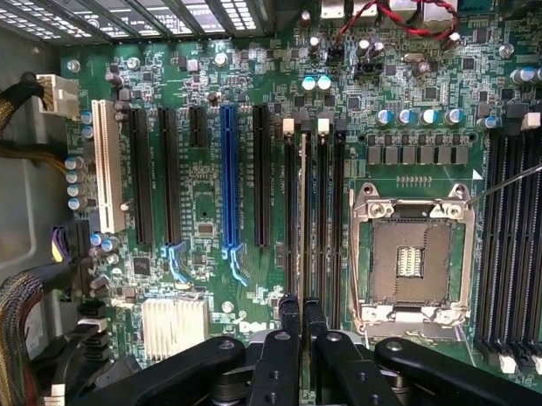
Is the finned metal heatsink at (x=174, y=326) or the white end latches at (x=289, y=125) the nearer one? Answer in a sentence. When the finned metal heatsink at (x=174, y=326) and the white end latches at (x=289, y=125) are compared by distance to the camera, the closer is the white end latches.
is the square metal processor socket at (x=412, y=255) further away than 10 cm from cam yes
At what distance from the camera does the point at (x=130, y=344) appear? Answer in a sentence. From the lens, the point at (x=130, y=344) is about 25.1 cm away.
Measure the straight-line distance from the white end latches at (x=289, y=125) to the finned metal heatsink at (x=174, y=326). Answer in a sentence. The distance from the white end latches at (x=289, y=125) to the finned metal heatsink at (x=174, y=326) is 15.6 cm.
Out of the point at (x=357, y=204) and the point at (x=406, y=344), which is closer in? Answer in a sentence. In the comparison between the point at (x=357, y=204) and the point at (x=406, y=344), the closer to the camera is the point at (x=406, y=344).
From the square metal processor socket at (x=412, y=255), how far is the point at (x=372, y=218)? Answer in a sentence. The square metal processor socket at (x=412, y=255) and the point at (x=372, y=218) are 3.5 cm apart.
Give me the range from the camera to the point at (x=498, y=97). Answer in a sentence. Measured from the camera, the point at (x=498, y=97) is 20.5 cm away.
Quick one: depth of the point at (x=291, y=278)? Answer in a sentence. The camera sees the point at (x=291, y=278) at a depth of 23.0 cm.
